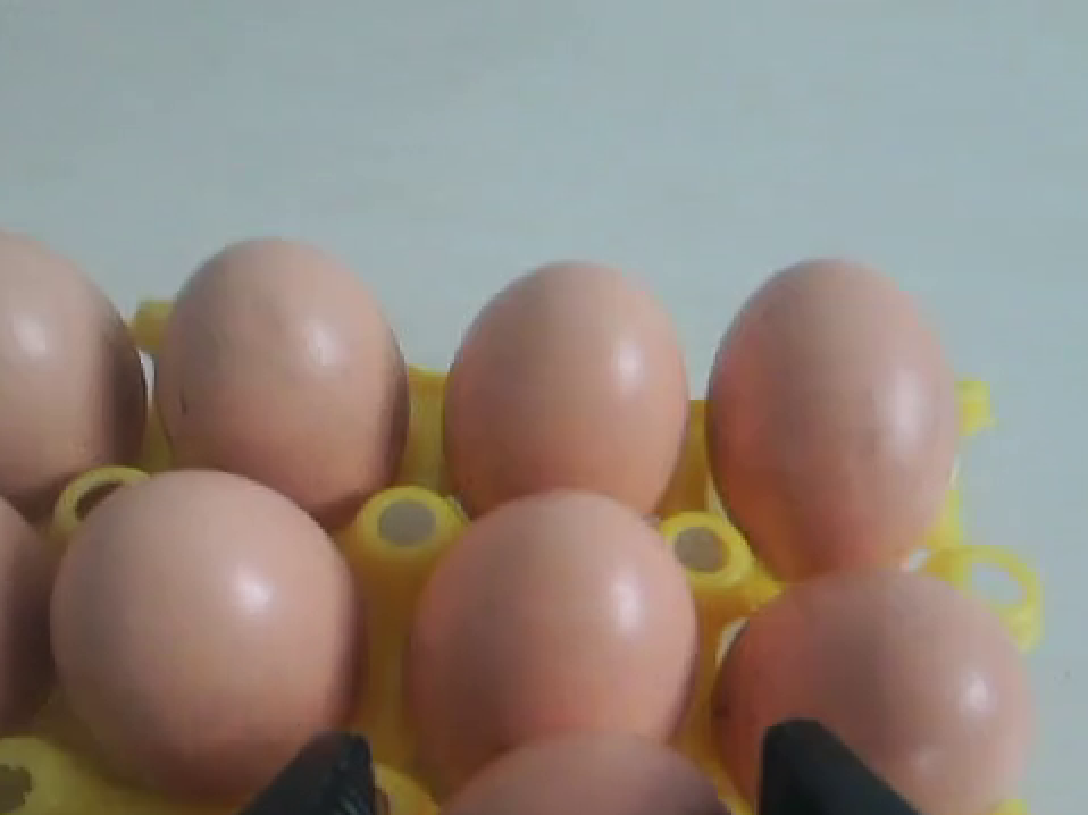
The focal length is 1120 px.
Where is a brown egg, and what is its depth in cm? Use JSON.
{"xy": [566, 396], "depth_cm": 17.0}
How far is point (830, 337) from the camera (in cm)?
17.6
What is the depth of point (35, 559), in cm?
15.9
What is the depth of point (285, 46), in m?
0.33
